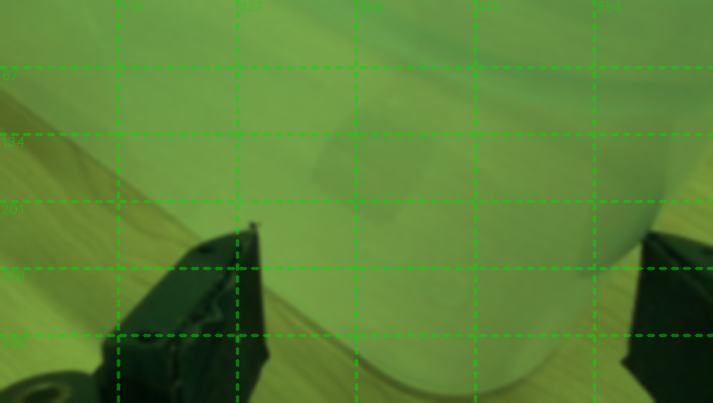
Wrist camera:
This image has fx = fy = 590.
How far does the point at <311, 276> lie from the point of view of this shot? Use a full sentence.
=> In camera coordinates, the point at <311, 276> has a depth of 0.125 m.
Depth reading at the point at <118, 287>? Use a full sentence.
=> In camera coordinates, the point at <118, 287> has a depth of 0.147 m.
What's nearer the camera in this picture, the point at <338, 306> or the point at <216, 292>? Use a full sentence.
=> Of the point at <338, 306> and the point at <216, 292>, the camera is closer to the point at <216, 292>.
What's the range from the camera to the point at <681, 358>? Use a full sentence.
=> Relative to the camera, the point at <681, 358> sits at a depth of 0.080 m.
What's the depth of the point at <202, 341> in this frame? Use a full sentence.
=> The image puts the point at <202, 341> at a depth of 0.072 m.
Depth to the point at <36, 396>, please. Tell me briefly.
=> The point at <36, 396> sits 0.066 m from the camera.
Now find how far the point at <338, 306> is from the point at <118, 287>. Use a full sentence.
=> The 3D distance between the point at <118, 287> and the point at <338, 306> comes to 0.056 m.
